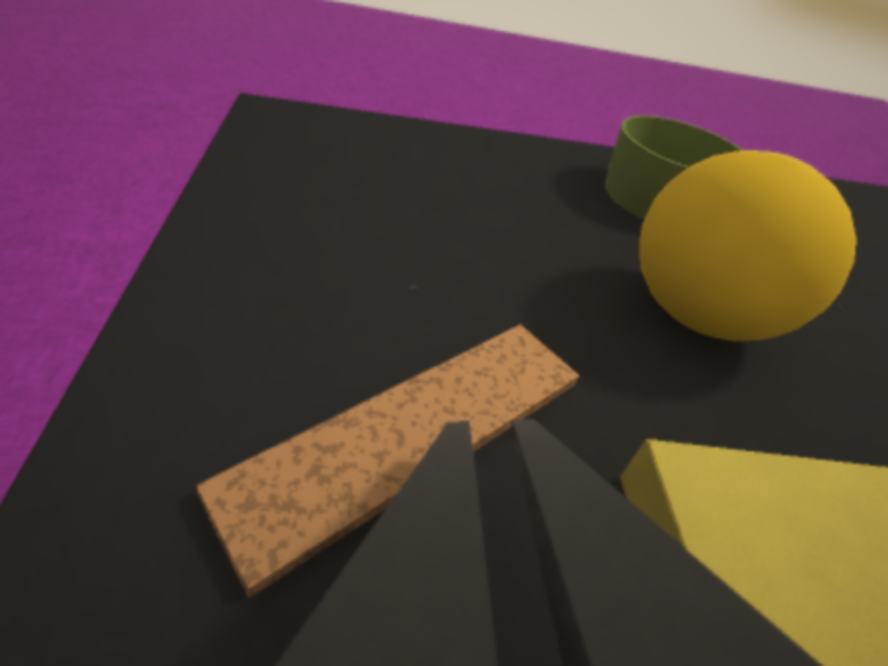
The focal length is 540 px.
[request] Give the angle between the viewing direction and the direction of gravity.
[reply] 47 degrees.
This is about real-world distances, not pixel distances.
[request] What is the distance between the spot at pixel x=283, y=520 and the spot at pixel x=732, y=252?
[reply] 144mm.
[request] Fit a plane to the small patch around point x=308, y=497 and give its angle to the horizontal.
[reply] 0 degrees.
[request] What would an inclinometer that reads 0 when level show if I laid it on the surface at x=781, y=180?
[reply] 21 degrees.
